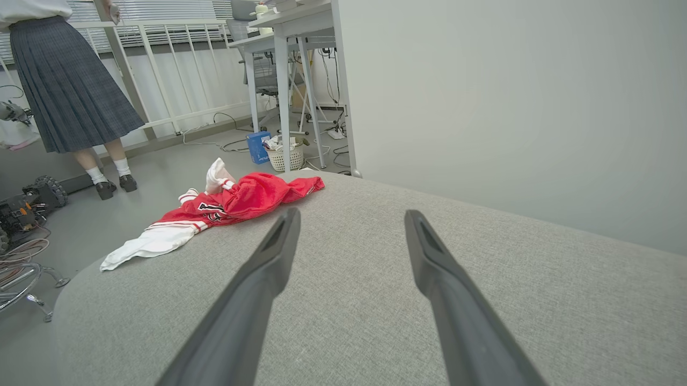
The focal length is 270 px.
The distance from the camera to the spot at (368, 121) comes out to 754mm.
The distance from the camera to the person located at (70, 96) comes out to 1359mm.
The distance from the camera to the garment located at (235, 203) comes out to 378mm.
The distance from the camera to the spot at (455, 289) comes out to 70mm.
The distance from the camera to the spot at (355, 74) comes out to 717mm.
The distance from the camera to the spot at (360, 336) comes out to 221mm.
The extra depth of the spot at (177, 33) over the spot at (422, 52) is 1853mm.
The distance from the camera to the spot at (371, 32) comes out to 631mm.
